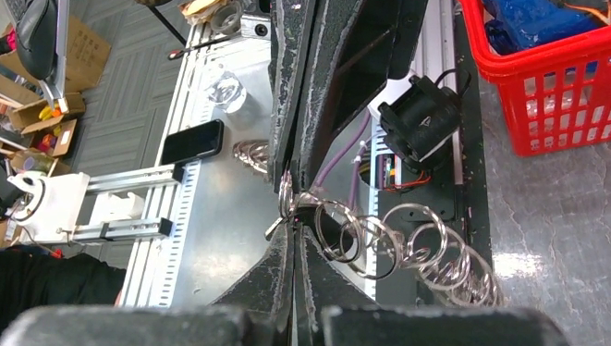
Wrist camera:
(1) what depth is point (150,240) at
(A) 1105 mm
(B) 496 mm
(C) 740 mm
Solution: (C)
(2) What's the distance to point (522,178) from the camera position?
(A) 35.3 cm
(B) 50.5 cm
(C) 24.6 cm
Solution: (B)
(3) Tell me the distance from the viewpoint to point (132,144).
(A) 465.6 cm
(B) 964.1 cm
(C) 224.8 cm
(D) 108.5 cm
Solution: (C)
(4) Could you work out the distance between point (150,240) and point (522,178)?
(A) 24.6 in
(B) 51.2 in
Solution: (A)
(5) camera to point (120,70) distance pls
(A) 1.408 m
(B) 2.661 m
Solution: (B)
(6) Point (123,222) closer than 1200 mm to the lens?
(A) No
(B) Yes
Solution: (B)
